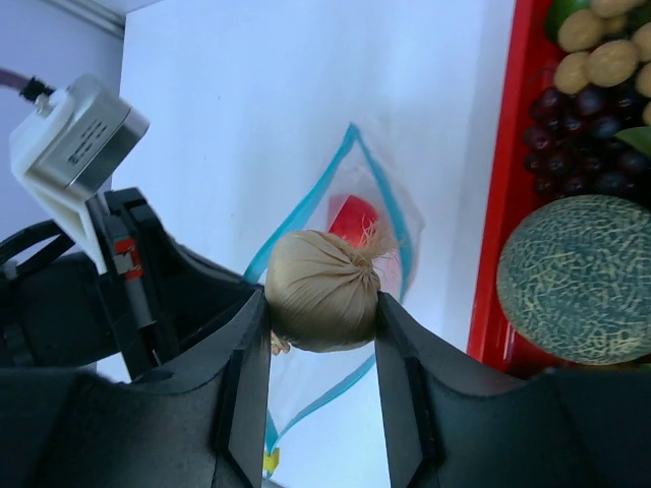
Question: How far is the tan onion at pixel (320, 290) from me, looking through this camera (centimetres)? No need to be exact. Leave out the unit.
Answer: 13

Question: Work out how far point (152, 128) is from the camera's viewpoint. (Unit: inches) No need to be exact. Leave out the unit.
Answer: 27

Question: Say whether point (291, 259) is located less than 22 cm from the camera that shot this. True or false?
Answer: True.

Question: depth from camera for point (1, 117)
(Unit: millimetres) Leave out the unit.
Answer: 616

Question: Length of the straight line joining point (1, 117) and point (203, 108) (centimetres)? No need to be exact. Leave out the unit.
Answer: 32

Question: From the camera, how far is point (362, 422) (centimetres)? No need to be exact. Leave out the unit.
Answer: 45

